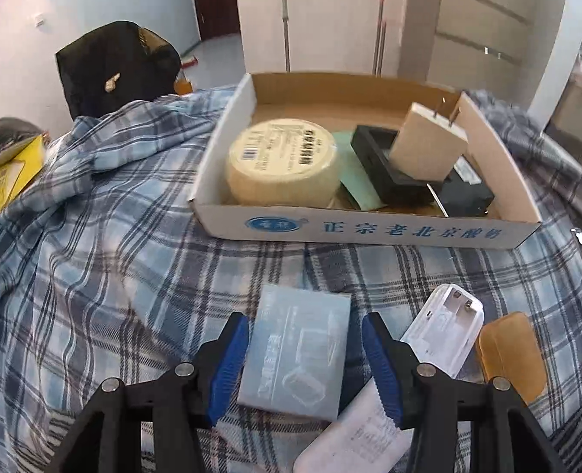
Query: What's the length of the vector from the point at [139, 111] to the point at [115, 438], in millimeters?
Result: 322 mm.
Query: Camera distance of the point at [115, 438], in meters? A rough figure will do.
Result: 0.04 m.
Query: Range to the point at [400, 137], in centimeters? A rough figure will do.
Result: 17 cm.
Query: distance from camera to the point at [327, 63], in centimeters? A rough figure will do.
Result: 136 cm.
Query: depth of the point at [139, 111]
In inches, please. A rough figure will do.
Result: 10 in.
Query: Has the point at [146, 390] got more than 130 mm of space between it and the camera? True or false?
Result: False.
